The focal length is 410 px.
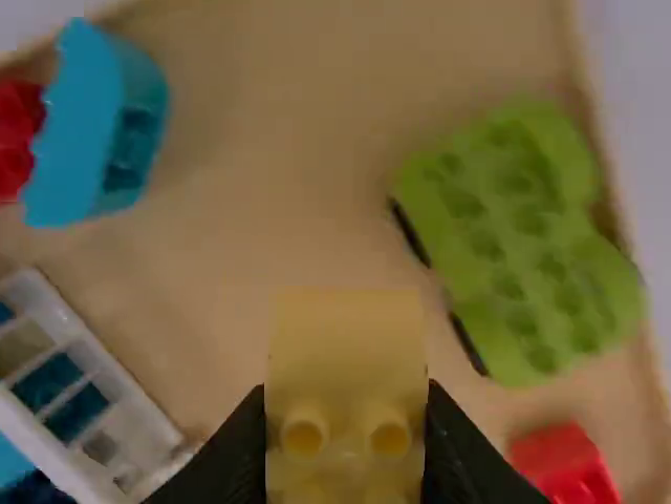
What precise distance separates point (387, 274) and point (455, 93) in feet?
0.232

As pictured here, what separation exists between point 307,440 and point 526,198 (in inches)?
3.92

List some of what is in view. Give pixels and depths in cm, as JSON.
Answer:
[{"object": "small yellow block", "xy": [347, 358], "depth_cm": 8.1}, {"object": "small red block", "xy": [565, 462], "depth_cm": 16.3}]

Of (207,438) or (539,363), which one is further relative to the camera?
(207,438)

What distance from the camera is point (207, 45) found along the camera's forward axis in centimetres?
14.4

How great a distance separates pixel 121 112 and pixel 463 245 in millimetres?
113

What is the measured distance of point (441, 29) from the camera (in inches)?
5.54

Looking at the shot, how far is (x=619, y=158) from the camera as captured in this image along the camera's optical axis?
0.497 ft

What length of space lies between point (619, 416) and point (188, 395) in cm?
18.6

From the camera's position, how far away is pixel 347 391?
0.262 ft

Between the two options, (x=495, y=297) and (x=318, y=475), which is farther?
(x=495, y=297)

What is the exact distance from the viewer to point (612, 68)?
144mm

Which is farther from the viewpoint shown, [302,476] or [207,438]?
[207,438]

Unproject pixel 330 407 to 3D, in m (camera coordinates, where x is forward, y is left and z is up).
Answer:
(0.080, 0.003, -0.030)

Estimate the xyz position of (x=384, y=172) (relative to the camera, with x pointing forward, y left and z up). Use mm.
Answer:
(153, -15, 31)

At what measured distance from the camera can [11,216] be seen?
0.526 ft

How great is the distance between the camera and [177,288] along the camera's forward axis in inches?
6.51

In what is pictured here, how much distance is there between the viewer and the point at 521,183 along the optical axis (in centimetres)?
13.0
